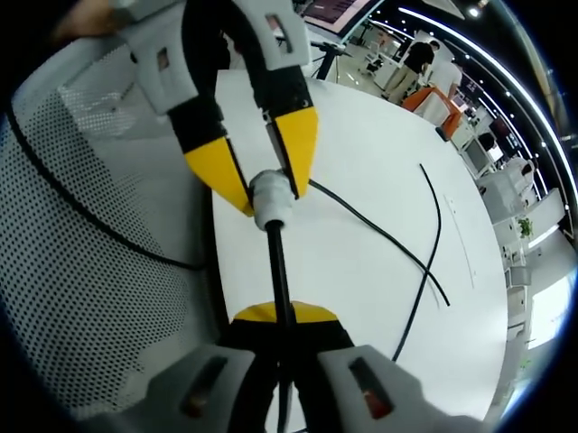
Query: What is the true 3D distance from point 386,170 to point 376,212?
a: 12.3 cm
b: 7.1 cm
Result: a: 12.3 cm
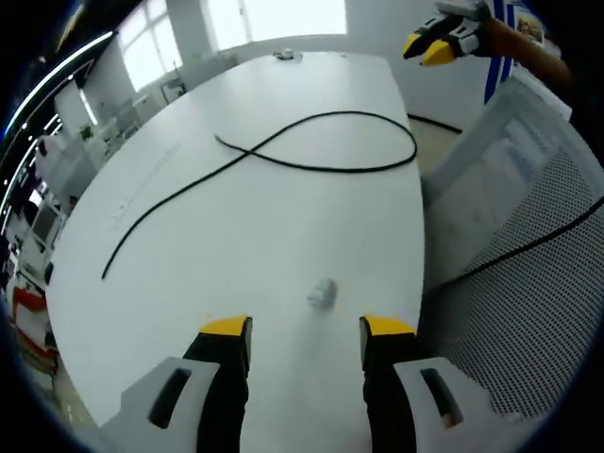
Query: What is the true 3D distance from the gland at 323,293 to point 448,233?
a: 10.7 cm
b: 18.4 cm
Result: b: 18.4 cm
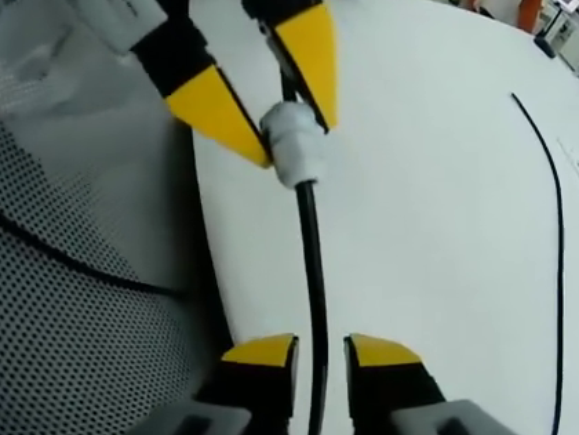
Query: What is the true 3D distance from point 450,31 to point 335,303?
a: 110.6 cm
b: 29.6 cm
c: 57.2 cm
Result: c: 57.2 cm
